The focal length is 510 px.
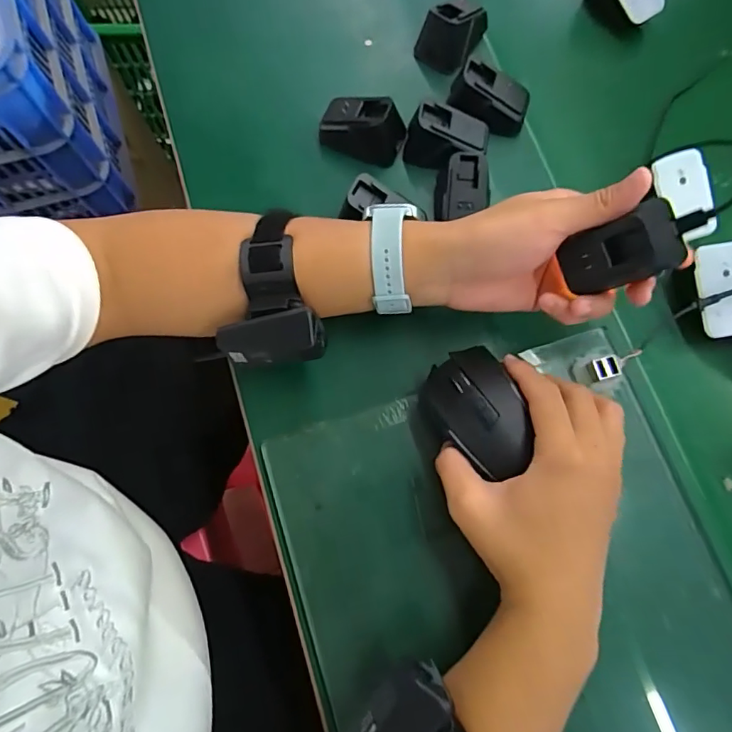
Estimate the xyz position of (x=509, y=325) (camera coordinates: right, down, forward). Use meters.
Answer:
(0.116, -0.033, 0.404)

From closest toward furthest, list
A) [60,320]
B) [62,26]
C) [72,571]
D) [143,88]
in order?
[60,320] → [72,571] → [62,26] → [143,88]

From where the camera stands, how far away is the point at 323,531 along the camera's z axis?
36.3 cm

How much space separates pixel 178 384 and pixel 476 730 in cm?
46.1

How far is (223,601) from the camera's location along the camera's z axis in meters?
0.511

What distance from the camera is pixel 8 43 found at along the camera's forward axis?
1.681 feet

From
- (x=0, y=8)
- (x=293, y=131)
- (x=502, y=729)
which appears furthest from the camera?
(x=0, y=8)

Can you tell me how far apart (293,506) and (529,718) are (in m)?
0.189

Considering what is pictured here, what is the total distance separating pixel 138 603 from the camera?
0.382 m

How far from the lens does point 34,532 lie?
32.2cm

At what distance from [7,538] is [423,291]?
286 millimetres

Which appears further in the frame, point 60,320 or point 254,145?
point 254,145

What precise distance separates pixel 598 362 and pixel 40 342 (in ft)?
1.172

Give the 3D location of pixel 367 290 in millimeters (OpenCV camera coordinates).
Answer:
(2, -51, 340)

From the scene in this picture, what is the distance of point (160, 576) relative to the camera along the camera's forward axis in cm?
43.7

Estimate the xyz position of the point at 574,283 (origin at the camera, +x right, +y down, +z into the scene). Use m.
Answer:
(0.131, -0.052, 0.312)

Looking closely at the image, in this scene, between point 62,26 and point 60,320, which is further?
point 62,26

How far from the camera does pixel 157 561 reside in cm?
44.6

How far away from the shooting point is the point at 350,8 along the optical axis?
0.466 meters

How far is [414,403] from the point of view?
376mm

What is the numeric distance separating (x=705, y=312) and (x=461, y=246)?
202 mm

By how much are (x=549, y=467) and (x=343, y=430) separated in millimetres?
152

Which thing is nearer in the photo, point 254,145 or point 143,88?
point 254,145
